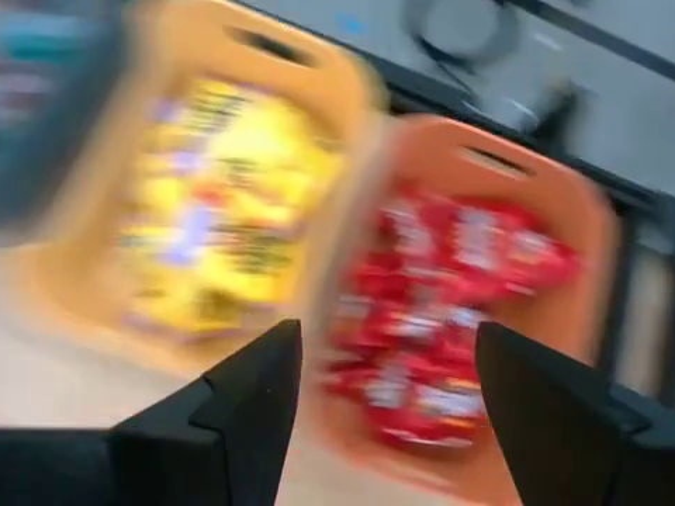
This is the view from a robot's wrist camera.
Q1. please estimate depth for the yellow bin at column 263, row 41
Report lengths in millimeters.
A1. about 289 mm

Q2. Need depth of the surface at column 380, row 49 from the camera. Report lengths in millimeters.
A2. about 1390 mm

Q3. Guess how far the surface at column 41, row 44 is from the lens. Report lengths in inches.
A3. about 10.7 in

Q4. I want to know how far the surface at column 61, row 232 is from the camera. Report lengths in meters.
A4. about 0.252 m

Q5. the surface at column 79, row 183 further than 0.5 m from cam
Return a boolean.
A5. false

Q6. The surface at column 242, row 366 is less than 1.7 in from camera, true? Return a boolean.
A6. false

